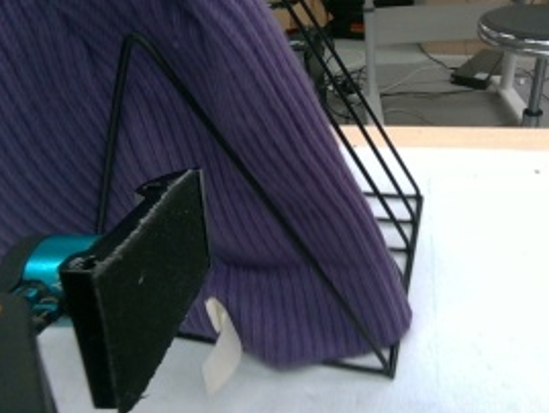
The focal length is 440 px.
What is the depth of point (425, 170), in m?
0.399
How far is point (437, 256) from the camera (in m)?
0.308
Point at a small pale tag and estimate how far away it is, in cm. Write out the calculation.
Pixel: (219, 352)
Edge pixels: (220, 388), (225, 310)
Span in pixels = √((225 − 220)² + (388 − 310)²) = 78 px
True span ≈ 4.3 cm
Distance from the camera = focal length × true span / span in pixels = 440 × 4.3 / 78 = 24.3 cm
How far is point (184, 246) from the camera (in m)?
0.087
